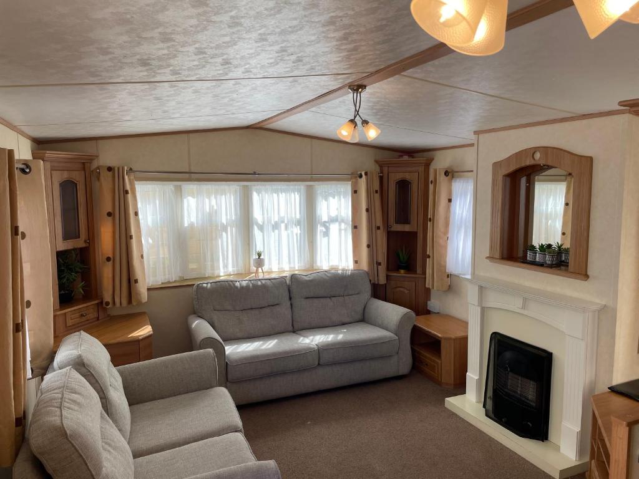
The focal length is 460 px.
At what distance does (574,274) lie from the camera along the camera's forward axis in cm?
300

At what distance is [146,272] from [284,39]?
3.33 metres

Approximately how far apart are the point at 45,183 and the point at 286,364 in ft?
8.14

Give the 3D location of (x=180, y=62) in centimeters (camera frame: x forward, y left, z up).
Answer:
(208, 62, 80)

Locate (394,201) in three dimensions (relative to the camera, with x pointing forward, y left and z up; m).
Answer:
(5.30, -0.86, 0.44)

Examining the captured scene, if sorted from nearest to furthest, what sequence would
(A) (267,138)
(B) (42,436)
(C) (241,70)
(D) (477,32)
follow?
(D) (477,32), (B) (42,436), (C) (241,70), (A) (267,138)

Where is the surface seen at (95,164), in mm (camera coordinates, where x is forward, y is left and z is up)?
(4367, 2113, 702)

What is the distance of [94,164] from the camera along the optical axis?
14.3ft

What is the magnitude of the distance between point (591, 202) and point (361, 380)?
8.05ft

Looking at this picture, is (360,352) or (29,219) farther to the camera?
(360,352)

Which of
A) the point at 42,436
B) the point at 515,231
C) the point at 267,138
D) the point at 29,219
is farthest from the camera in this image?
the point at 267,138

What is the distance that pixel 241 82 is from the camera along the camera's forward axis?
2611mm

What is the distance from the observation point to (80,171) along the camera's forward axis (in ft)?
13.7

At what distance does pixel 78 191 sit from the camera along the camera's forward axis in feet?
13.6

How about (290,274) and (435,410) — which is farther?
(290,274)

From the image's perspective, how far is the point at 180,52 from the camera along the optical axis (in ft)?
6.35

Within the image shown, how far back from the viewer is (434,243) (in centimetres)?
487

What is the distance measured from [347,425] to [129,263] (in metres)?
2.45

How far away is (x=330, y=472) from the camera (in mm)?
3010

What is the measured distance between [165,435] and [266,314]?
2052 mm

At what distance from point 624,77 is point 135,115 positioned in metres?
3.01

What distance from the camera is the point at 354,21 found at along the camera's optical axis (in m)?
1.78

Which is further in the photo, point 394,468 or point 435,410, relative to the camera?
point 435,410
